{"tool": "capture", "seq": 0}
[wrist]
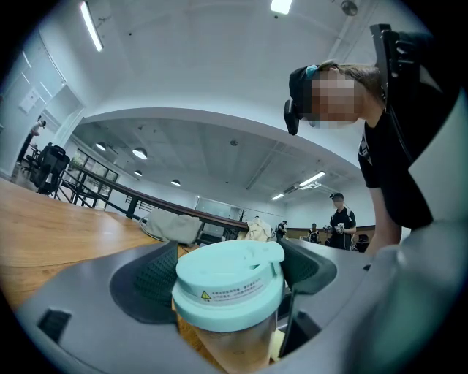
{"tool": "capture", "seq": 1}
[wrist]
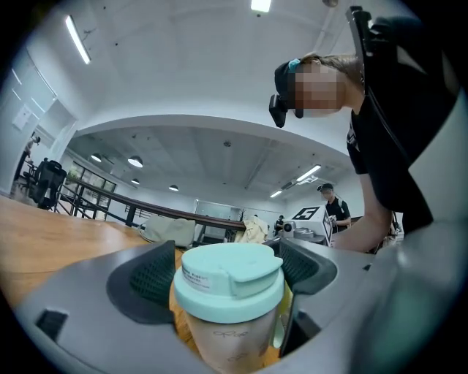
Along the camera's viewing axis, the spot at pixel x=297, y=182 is 12.9 feet out.
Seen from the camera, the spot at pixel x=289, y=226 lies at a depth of 0.7 feet.
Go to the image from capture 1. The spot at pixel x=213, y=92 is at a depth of 4.6 feet.
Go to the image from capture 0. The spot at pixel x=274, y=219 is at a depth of 17.3 feet.
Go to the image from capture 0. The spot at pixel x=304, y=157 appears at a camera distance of 9.9 feet.
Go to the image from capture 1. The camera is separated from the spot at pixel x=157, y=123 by 4.3 feet.
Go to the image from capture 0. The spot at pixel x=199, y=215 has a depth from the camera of 2.7 feet.
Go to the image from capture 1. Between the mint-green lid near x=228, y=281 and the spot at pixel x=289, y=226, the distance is 0.6 feet.
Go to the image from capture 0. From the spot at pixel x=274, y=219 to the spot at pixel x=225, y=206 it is 8.3 feet.
